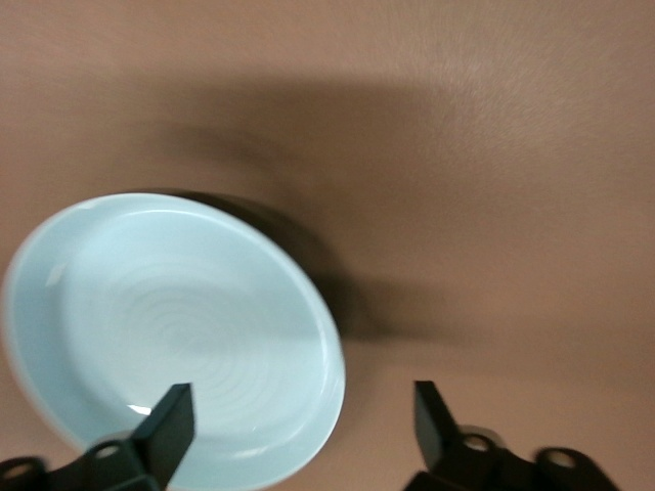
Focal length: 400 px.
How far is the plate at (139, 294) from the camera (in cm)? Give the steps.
Physical size ≈ 18.8 cm
Edges: (8, 270), (340, 408)
Size in pixels = √((340 - 8)² + (408 - 270)²) = 360 px
Distance from the camera = focal length · physical size / size in pixels = 400 · 18.8 / 360 = 20.9 cm
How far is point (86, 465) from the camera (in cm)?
10.0
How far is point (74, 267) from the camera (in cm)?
21.4
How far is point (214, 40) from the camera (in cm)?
17.0
